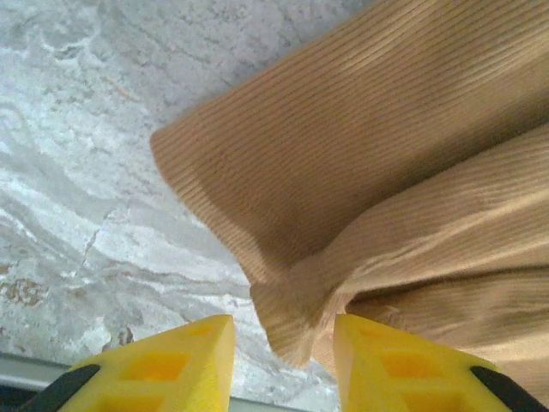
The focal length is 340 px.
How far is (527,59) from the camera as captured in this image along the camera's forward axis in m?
0.081

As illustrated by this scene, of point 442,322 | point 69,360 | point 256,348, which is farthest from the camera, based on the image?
point 69,360

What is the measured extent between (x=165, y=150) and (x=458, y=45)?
8.2cm

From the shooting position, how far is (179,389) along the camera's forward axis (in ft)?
0.186

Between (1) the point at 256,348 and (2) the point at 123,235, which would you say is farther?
(1) the point at 256,348

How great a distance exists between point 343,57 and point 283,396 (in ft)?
0.526

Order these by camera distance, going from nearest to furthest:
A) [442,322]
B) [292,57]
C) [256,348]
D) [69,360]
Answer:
[292,57] → [442,322] → [256,348] → [69,360]

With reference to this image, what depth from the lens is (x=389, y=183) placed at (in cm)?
10.0

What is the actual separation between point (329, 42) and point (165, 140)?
0.172 feet

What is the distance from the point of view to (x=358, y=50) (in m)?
0.082

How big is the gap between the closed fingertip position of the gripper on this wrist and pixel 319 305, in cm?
1.4

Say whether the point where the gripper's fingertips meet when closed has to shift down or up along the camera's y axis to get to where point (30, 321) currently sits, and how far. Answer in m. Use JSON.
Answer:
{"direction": "down", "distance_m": 0.020}

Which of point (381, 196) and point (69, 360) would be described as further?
point (69, 360)

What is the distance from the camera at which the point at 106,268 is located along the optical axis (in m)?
0.133

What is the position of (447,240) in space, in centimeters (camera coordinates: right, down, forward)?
(4.9, 1.0, 9.7)

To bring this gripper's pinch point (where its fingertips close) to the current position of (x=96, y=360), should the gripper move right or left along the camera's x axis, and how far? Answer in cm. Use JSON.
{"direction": "left", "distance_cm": 3.7}

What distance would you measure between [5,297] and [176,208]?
104mm

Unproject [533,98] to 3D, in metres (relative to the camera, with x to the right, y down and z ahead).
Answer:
(0.067, -0.028, 0.087)

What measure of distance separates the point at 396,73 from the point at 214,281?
95 mm

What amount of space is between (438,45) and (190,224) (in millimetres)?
91

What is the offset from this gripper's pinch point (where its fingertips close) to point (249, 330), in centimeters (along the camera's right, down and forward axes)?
(-1.4, 1.8, 5.2)

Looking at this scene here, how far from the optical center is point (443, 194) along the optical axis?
90 millimetres

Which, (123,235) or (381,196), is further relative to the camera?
(123,235)

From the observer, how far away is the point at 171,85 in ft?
0.302

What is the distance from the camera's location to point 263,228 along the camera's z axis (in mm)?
108

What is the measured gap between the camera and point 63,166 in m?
0.110

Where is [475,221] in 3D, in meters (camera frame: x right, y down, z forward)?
(0.053, 0.004, 0.090)
